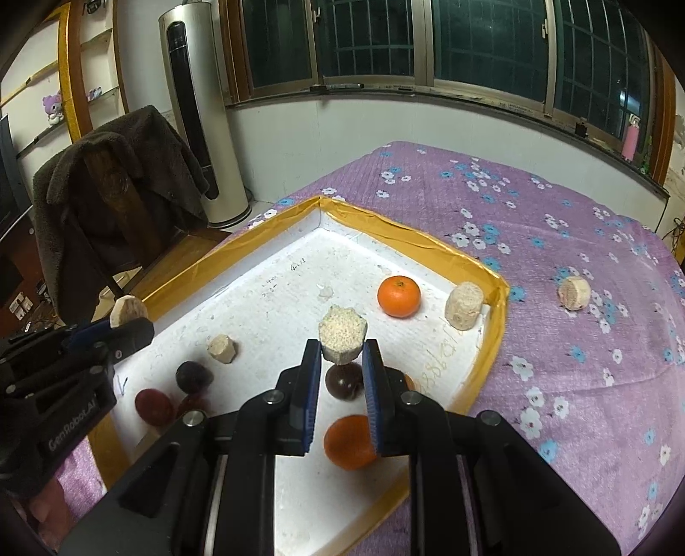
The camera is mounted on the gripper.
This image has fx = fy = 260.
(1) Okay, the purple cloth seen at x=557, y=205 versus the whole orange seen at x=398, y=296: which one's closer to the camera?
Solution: The whole orange
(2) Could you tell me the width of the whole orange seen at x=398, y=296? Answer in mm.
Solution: About 35 mm
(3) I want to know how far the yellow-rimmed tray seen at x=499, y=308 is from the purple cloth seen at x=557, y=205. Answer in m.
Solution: About 0.375 m
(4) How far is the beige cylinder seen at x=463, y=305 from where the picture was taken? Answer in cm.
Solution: About 18.1 cm
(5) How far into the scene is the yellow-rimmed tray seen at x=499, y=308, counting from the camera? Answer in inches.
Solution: About 6.5 in
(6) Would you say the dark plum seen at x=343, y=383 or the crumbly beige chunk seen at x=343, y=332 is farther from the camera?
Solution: The dark plum
